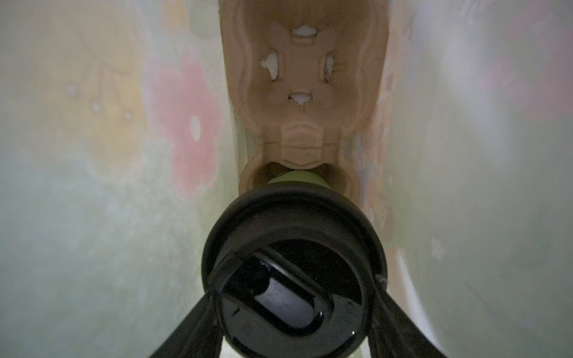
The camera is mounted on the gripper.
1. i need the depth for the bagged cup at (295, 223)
3.0 inches
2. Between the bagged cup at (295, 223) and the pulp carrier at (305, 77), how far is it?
4.5 inches
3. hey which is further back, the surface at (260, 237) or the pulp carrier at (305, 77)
the pulp carrier at (305, 77)
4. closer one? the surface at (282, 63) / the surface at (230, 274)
the surface at (230, 274)
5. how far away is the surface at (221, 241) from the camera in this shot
3.6 inches
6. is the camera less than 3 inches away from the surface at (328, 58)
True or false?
false
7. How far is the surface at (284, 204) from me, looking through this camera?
3.3 inches
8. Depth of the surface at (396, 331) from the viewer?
2.4 inches
